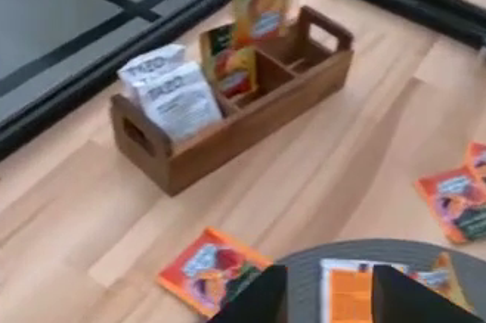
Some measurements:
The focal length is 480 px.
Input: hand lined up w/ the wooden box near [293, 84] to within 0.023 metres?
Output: yep
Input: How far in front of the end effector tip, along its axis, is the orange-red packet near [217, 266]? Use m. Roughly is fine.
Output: 0.23 metres in the pointing direction.
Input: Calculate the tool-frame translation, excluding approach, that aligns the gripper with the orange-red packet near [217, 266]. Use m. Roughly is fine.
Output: You'd move 0.07 metres left and 0.11 metres down.
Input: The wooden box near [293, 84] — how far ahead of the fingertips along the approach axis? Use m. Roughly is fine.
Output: Still 0.37 metres.
